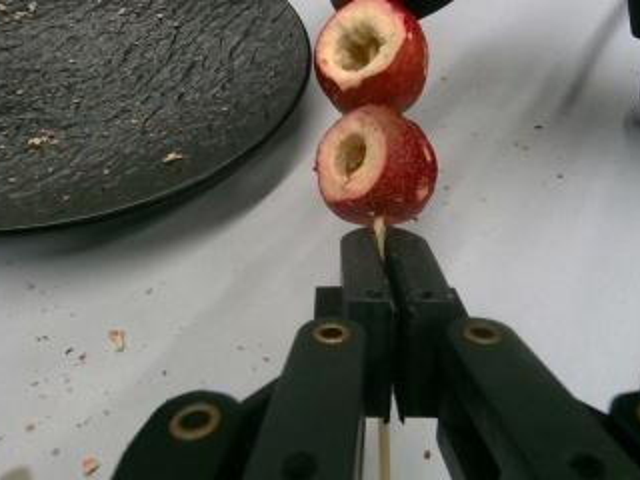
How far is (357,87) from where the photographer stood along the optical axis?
0.320 ft

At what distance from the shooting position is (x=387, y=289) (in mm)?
80

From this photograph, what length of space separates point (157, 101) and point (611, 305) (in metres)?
0.20

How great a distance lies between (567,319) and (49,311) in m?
0.18

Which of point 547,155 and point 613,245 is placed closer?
point 613,245

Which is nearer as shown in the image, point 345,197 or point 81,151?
point 345,197

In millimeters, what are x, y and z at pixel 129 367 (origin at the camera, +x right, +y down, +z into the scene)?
(-58, 39, 133)

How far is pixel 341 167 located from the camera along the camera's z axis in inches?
3.72

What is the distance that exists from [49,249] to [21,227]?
0.03 metres

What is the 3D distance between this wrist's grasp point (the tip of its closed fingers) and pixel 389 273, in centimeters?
2.2

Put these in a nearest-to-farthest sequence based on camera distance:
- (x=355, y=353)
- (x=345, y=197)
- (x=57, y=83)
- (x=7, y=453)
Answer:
(x=355, y=353) → (x=345, y=197) → (x=7, y=453) → (x=57, y=83)

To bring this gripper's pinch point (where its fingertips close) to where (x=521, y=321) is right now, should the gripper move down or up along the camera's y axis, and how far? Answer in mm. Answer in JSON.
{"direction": "down", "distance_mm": 21}

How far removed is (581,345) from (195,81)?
0.19 meters

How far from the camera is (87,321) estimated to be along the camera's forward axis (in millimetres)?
141

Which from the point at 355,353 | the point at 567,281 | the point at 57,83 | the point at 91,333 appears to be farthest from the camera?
the point at 57,83

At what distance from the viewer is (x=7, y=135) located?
17.0cm

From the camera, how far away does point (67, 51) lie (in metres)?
0.21

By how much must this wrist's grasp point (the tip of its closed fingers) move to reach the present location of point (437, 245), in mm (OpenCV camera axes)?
(33, -6, 56)

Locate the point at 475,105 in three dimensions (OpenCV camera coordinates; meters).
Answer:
(0.082, -0.071, 0.225)

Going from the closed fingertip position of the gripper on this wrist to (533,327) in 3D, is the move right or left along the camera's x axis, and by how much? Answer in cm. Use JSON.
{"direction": "right", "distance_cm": 6.2}

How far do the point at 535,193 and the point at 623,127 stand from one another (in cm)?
8.3

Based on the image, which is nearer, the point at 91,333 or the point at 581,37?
the point at 91,333

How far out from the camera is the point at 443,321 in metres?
0.07

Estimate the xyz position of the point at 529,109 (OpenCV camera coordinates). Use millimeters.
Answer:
(111, -70, 226)

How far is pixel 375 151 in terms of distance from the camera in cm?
8.7

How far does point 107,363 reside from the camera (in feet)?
0.44

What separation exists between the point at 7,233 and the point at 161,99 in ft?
0.29
